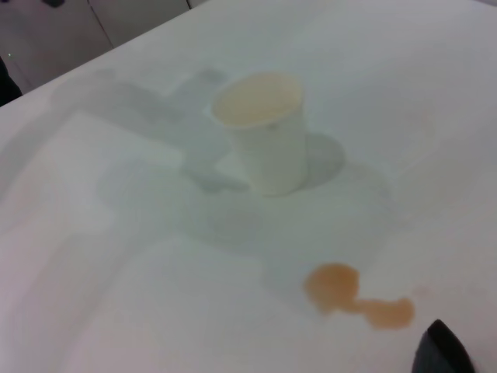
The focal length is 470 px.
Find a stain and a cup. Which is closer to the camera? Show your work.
Stain: at (331, 287), depth ≈ 33.1 cm
Cup: at (258, 110), depth ≈ 38.8 cm
Compare the depths: 33.1 < 38.8
Answer: stain
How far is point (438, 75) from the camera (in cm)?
46.4
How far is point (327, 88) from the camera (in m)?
0.49
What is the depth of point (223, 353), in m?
0.32
